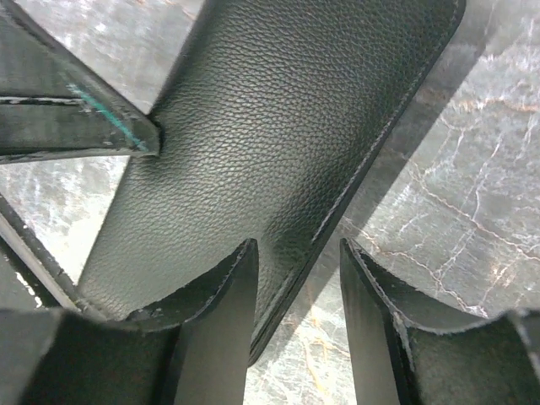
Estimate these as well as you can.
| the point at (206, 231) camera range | 17.7 cm. |
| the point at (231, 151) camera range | 17.0 cm. |
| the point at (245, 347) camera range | 11.2 cm. |
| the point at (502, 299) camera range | 14.4 cm. |
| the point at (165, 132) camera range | 18.1 cm. |
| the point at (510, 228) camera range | 14.2 cm. |
